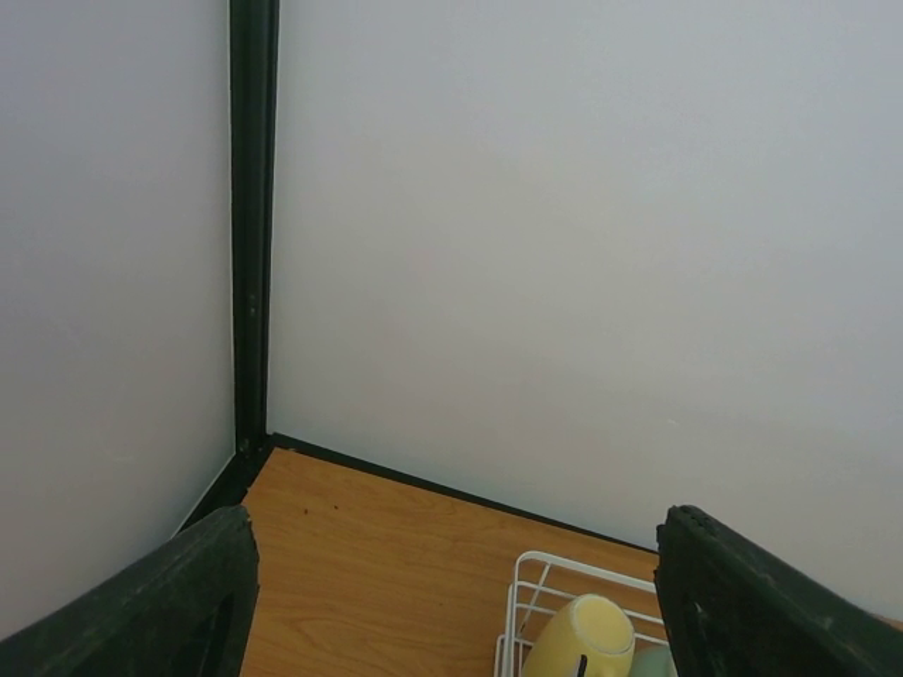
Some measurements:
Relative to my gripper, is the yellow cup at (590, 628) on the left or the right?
Right, that's it.
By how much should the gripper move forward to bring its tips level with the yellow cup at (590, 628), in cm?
24.4 cm more.
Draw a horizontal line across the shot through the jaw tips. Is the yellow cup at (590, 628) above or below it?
In the shot, the yellow cup at (590, 628) is below the jaw tips.
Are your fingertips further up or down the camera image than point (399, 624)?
In the camera image, the fingertips appear further up.
